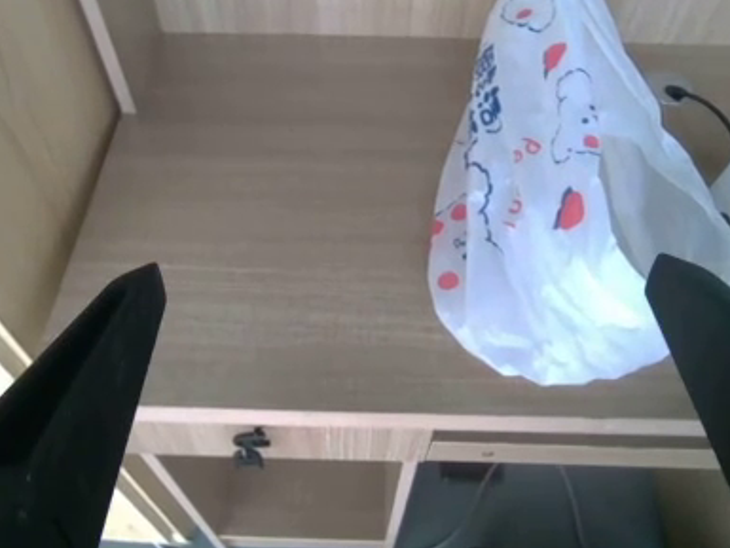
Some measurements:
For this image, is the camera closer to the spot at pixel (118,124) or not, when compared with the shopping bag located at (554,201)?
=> no
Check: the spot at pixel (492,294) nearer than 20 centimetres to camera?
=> no
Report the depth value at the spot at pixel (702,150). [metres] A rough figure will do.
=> about 0.66 metres
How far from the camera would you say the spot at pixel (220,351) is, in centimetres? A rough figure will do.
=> about 49 centimetres
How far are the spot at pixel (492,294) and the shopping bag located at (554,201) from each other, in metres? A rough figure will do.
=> about 0.08 metres
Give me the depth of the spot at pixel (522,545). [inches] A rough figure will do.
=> about 43 inches
